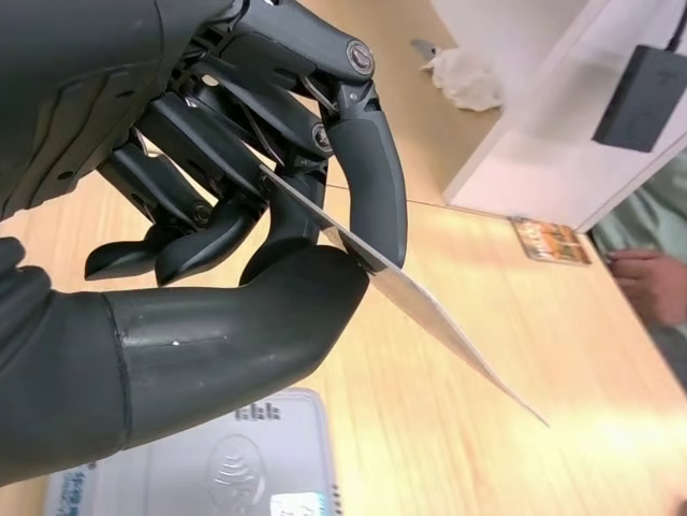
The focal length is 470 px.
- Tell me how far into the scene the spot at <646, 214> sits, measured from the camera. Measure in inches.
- The spot at <646, 214> is at a depth of 25.7 inches.
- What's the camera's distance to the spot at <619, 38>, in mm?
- Seen from the camera, the spot at <619, 38> lies at a depth of 357 millimeters.
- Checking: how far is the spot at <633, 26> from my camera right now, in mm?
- In camera coordinates, the spot at <633, 26> has a depth of 351 millimeters.
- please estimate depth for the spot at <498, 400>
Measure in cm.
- The depth of the spot at <498, 400> is 36.0 centimeters.
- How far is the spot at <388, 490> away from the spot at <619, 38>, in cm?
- The spot at <388, 490> and the spot at <619, 38> sit about 36.7 centimeters from each other.
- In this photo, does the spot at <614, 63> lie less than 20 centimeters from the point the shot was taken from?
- no
